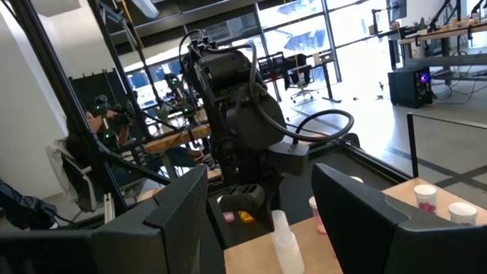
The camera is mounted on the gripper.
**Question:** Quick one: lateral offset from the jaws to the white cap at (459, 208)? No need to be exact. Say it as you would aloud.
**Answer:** Twenty-six centimetres to the right.

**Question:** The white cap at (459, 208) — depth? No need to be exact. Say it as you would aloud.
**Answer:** Thirty-one centimetres.

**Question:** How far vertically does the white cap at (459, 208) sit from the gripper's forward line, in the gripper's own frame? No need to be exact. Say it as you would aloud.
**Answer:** Thirteen centimetres down.

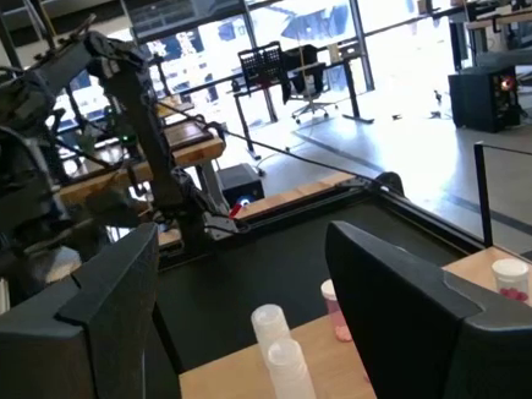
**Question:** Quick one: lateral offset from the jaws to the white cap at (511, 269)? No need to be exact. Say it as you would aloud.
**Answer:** Twenty-five centimetres to the right.

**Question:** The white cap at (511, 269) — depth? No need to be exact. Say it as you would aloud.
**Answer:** Thirty-five centimetres.

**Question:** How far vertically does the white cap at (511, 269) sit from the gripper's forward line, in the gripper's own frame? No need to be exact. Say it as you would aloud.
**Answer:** Fourteen centimetres down.

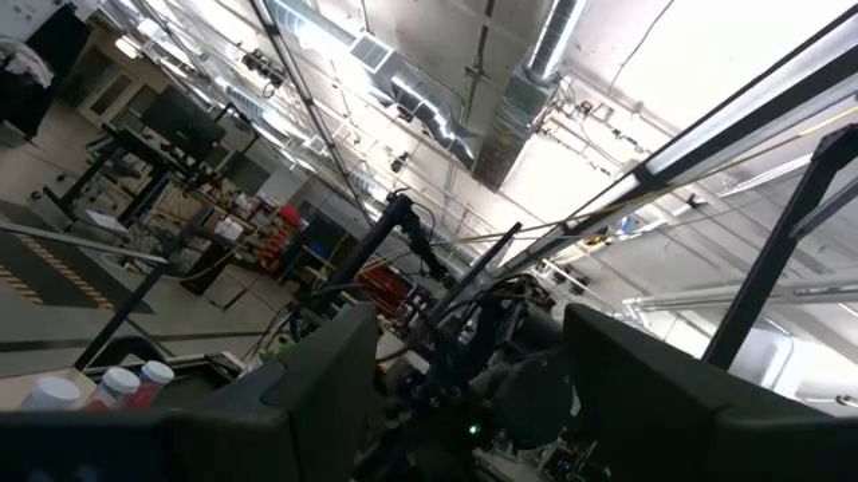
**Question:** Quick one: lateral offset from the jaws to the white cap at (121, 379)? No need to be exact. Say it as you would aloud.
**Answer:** Twenty-six centimetres to the left.

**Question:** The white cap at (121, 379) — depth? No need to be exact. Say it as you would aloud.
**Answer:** Thirty-five centimetres.

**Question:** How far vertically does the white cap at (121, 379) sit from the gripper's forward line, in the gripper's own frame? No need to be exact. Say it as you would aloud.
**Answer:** Seventeen centimetres down.

